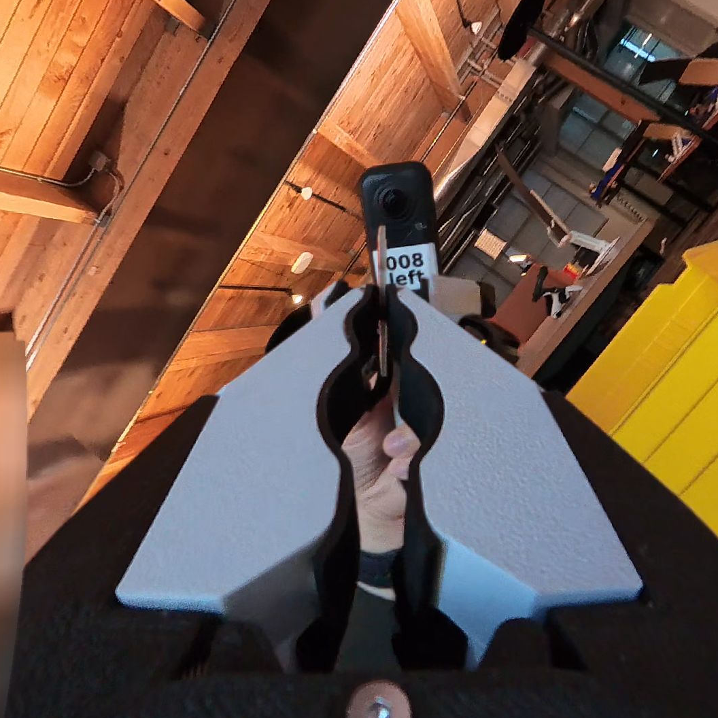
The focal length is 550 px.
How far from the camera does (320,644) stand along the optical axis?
0.784 feet

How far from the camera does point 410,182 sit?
32.0cm

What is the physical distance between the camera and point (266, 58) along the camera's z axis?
2952 mm

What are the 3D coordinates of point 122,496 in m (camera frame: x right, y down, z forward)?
(-0.033, 0.019, 0.080)

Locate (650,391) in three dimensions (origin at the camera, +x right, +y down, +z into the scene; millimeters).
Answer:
(159, 16, 290)

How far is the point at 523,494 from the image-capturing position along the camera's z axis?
76mm

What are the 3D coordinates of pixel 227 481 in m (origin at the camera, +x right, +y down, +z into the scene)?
(-0.019, 0.017, 0.081)

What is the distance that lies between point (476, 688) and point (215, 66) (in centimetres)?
350.0

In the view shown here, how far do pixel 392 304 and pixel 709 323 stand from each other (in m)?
0.233

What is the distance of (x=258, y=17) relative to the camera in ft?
9.586

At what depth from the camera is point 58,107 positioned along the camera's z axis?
293.3cm

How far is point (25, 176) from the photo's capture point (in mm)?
3086

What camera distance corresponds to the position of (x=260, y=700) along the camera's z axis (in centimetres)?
5.4

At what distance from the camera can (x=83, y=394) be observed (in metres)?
3.912
